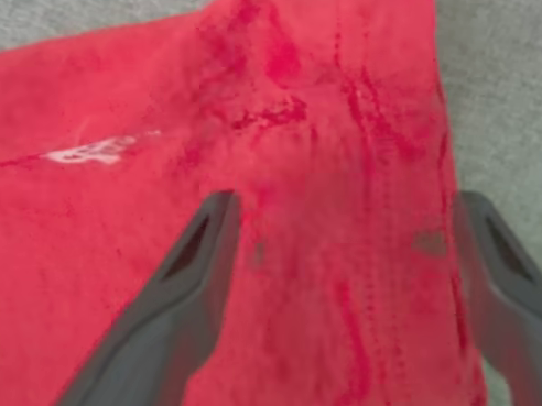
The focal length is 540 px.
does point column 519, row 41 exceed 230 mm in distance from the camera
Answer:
no
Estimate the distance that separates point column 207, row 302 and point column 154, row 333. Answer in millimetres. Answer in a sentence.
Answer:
In the real scene, point column 207, row 302 and point column 154, row 333 are separated by 12 mm, point to point.
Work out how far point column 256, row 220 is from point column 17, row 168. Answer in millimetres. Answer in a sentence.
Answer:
Taking depth into account, point column 256, row 220 and point column 17, row 168 are 56 mm apart.
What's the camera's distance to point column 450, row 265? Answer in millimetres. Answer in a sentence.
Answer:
The image puts point column 450, row 265 at a depth of 117 mm.
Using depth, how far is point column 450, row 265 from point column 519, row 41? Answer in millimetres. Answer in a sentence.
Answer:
The real-world distance between point column 450, row 265 and point column 519, row 41 is approximately 53 mm.
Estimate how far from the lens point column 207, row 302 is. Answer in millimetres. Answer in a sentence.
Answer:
The depth of point column 207, row 302 is 85 mm.
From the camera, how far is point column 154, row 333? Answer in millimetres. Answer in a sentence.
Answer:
The camera sees point column 154, row 333 at a depth of 75 mm.
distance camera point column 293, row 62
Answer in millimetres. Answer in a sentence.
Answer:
The distance between the lens and point column 293, row 62 is 108 mm.
